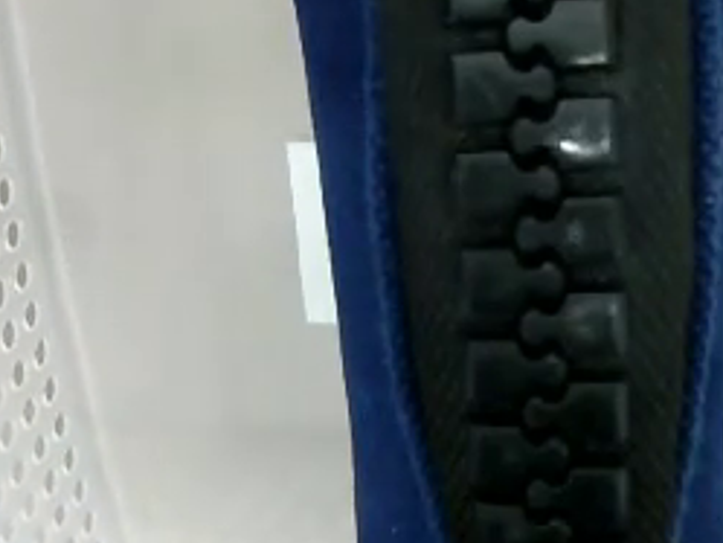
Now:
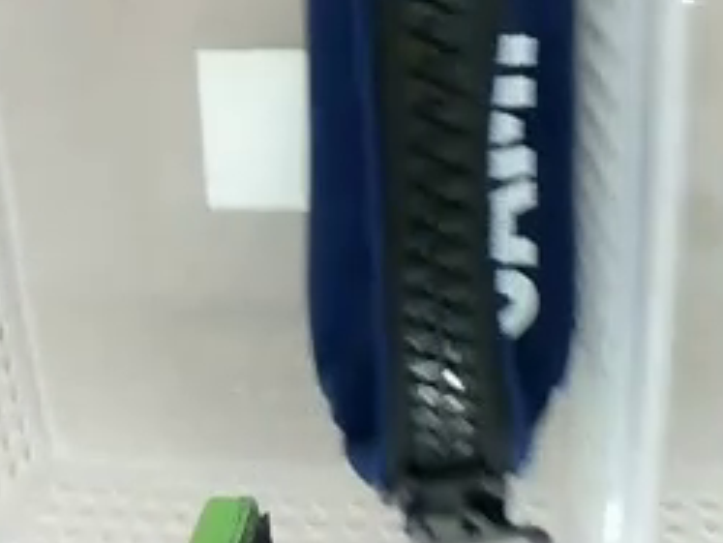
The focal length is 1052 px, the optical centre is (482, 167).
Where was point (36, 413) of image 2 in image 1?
[113, 535]
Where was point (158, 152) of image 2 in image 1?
[243, 258]
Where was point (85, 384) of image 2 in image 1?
[167, 505]
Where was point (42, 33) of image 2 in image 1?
[98, 120]
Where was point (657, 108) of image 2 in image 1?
out of view
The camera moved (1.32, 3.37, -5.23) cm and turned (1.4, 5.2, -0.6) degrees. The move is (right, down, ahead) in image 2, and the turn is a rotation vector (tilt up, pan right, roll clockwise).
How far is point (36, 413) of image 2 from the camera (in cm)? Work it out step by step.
Match in image 1: (113, 535)
Lens distortion: too large to triangulate
Depth ≈ 33.4 cm
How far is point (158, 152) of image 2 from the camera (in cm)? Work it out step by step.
Match in image 1: (243, 258)
Lens distortion: too large to triangulate
Depth ≈ 31.2 cm
